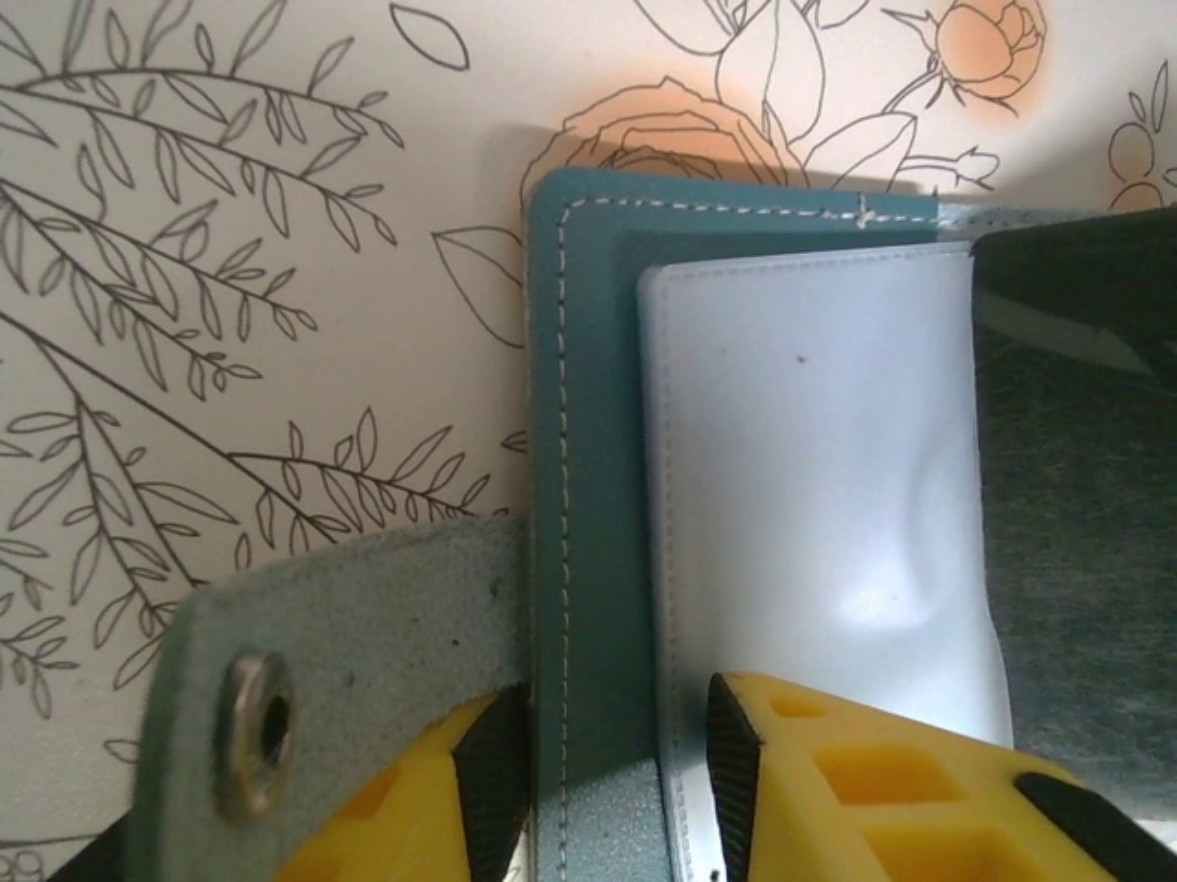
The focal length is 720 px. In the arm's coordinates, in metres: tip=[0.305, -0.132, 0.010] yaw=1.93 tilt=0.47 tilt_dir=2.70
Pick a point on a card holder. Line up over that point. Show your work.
Card holder: at (815, 478)
Going straight down, the gripper lands at: (608, 704)
Offset right in the picture ≈ 0.027 m
Offset up in the picture ≈ 0.029 m
Picture right, in the arm's axes = (cos(yaw), sin(yaw)) = (cos(1.93), sin(1.93)) = (-0.352, 0.936)
Picture up, in the arm's axes = (-sin(yaw), cos(yaw)) = (-0.936, -0.352)
Move = offset right · picture right + offset up · picture up = 0.027 · (-0.352, 0.936) + 0.029 · (-0.936, -0.352) = (-0.037, 0.015) m
Target = tip + move = (0.305, -0.132) + (-0.037, 0.015) = (0.268, -0.117) m
Distance to move = √((-0.037)² + 0.015²) = 0.040 m
Lined up before the move (within 0.02 m)? 0.040 ≥ 0.02, so no
